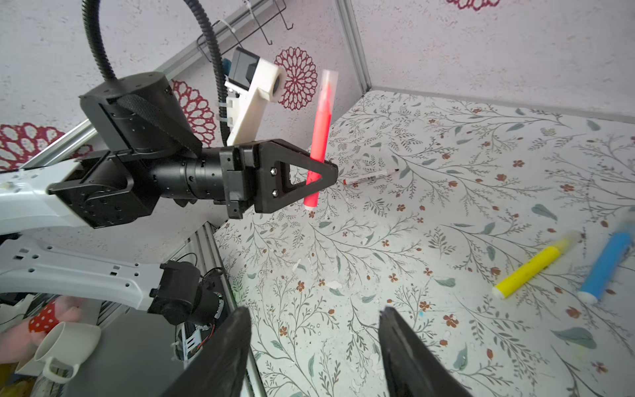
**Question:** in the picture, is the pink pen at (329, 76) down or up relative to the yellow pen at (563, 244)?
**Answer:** up

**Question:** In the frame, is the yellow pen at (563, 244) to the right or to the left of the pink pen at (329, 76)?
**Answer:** right

